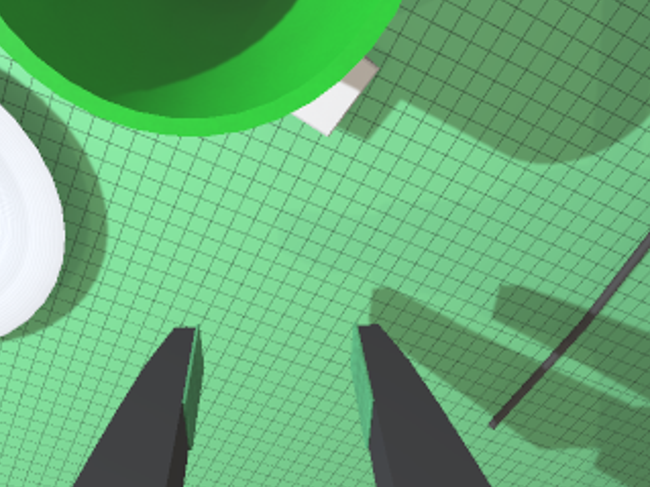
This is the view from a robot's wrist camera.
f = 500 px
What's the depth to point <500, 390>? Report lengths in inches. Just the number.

11.0

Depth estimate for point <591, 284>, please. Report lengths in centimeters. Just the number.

24.9

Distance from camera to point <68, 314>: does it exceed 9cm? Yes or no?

yes

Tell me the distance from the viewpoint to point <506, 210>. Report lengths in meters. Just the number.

0.222

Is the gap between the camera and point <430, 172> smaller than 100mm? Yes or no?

no

